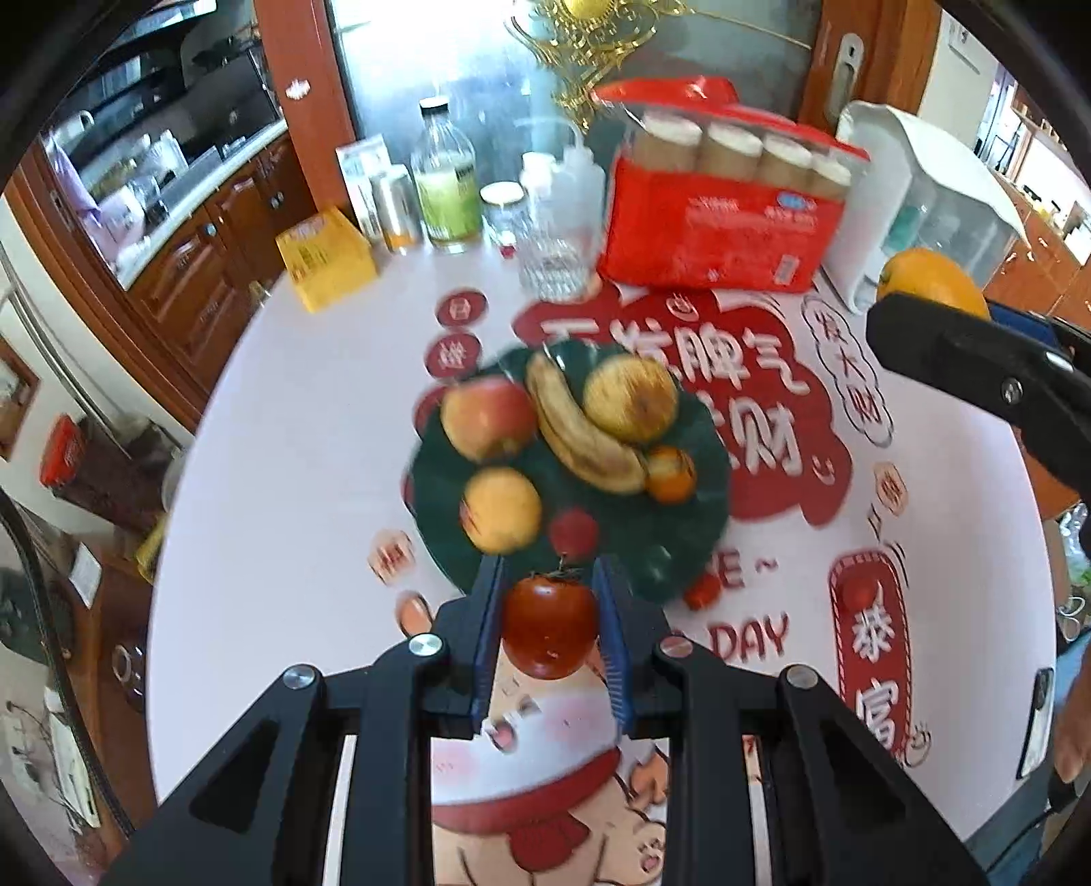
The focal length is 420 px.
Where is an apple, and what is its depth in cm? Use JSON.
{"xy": [488, 420], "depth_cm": 28.5}
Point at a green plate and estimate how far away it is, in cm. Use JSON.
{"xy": [682, 539], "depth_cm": 28.9}
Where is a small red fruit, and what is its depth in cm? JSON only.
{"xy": [860, 593], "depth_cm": 24.7}
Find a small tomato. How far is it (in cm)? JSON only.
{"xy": [703, 590], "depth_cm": 26.4}
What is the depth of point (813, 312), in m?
0.42
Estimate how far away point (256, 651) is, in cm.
25.9
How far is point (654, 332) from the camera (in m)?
0.40
